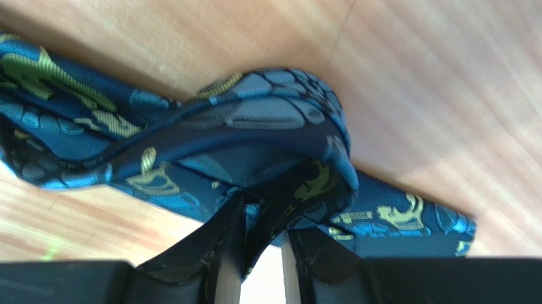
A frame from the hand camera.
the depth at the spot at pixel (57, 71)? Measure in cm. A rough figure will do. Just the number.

10

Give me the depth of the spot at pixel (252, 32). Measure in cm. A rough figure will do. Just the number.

9

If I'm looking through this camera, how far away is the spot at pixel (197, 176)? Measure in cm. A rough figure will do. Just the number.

13

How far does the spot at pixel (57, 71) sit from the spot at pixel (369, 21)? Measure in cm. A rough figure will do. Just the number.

9

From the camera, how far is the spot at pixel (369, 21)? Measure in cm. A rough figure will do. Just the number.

9

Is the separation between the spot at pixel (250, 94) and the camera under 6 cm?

nope

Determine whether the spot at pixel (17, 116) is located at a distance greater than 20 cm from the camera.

nope

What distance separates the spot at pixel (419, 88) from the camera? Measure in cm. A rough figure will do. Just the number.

10

